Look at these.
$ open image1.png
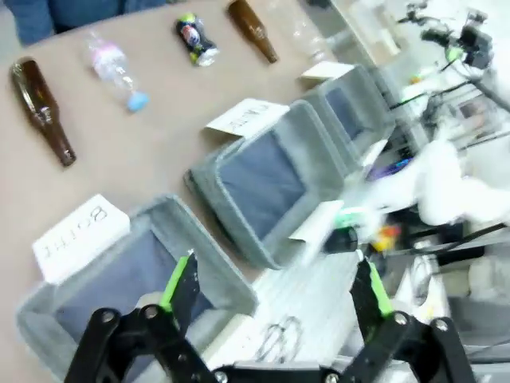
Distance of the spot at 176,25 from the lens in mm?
Close to 509 millimeters.
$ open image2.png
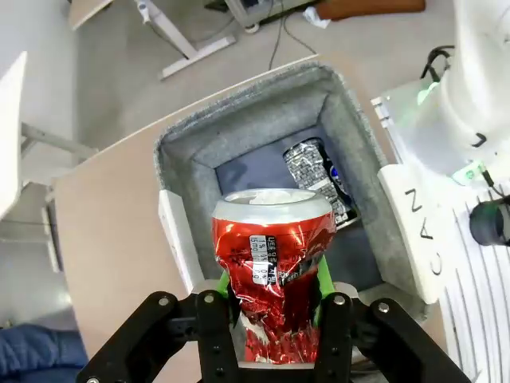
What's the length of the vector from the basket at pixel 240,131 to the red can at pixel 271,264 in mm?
I'd say 274 millimeters.
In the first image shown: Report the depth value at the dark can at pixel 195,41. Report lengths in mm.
Depth: 511 millimeters.
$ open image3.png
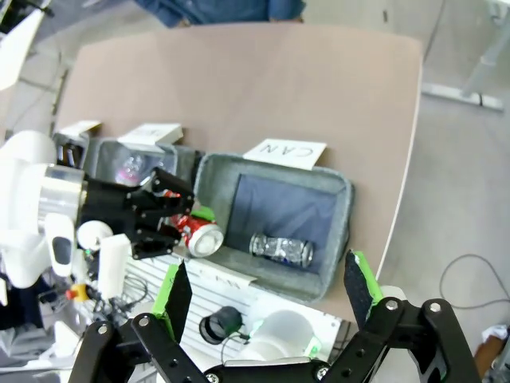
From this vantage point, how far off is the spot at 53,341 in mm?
About 1802 millimeters from the camera.
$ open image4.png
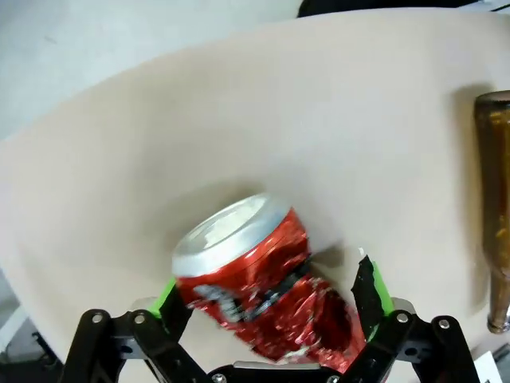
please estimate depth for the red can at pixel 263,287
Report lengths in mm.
Estimated at 110 millimeters.
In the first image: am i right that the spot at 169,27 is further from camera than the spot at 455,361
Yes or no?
yes
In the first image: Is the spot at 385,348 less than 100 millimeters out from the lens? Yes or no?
yes
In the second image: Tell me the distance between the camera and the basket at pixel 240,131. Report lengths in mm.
Its depth is about 356 millimeters.
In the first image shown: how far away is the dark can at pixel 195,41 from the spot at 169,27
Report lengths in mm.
approx 83 millimeters
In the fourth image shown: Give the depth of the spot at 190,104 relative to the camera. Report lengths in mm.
The camera is 124 millimeters from the spot at 190,104.
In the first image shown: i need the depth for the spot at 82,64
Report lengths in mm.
Maybe 407 millimeters.
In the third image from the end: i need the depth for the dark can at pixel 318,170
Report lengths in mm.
319 millimeters, roughly.
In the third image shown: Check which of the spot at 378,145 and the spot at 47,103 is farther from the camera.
It would be the spot at 47,103.
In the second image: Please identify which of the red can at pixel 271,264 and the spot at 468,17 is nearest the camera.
The nearer one is the red can at pixel 271,264.
